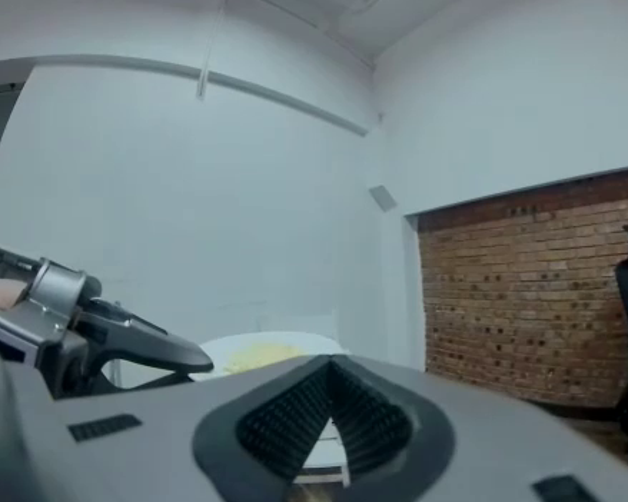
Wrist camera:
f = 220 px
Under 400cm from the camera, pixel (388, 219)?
Yes
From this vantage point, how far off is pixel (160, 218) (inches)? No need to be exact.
34in
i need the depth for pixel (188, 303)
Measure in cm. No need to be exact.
89cm
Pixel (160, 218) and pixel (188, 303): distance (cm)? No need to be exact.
40cm
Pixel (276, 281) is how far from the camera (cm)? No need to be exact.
113cm
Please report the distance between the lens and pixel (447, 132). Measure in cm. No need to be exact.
119cm
